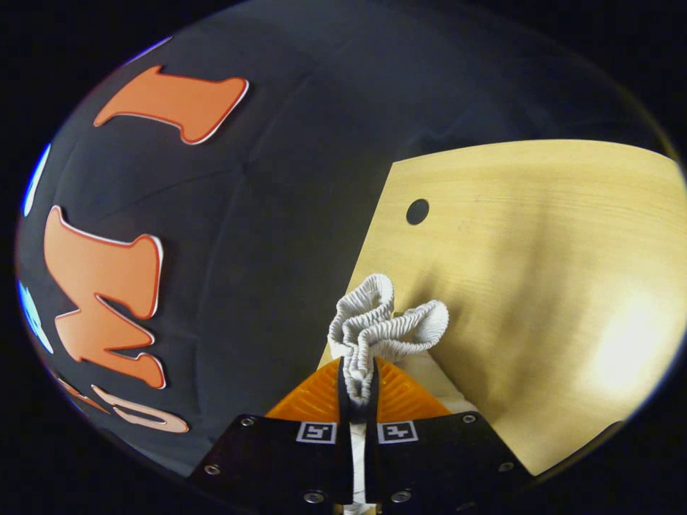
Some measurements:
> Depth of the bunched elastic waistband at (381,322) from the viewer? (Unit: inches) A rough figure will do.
6 in
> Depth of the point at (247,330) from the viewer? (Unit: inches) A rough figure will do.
17 in
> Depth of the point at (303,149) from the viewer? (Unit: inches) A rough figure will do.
15 in
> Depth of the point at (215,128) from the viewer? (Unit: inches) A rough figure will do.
11 in
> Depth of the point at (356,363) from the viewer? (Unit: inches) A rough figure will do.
4 in
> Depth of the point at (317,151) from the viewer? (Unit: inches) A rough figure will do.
16 in
